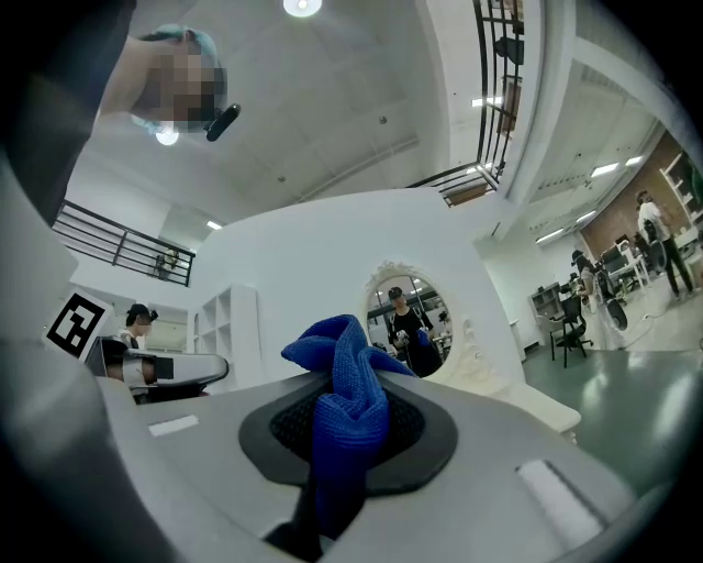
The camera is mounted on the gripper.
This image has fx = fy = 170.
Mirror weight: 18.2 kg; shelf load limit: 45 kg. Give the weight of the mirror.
The mirror weighs 18.2 kg.

How far into the scene is point (x=240, y=234), counting from the camera? A rough figure will do. Use a full sentence.
From the lens, point (x=240, y=234) is about 1.9 metres away.

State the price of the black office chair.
I can't tell the chair's price from the photo.

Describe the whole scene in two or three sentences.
A wide fisheye view shows a bright indoor space with white walls, a high ceiling and upper-level railings. A blue textured cloth is bunched up at the front of the gripper, with an ornate white-framed mirror behind it. Several people are around the room, and there are desks and a black office chair on the right.

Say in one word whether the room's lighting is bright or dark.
Bright

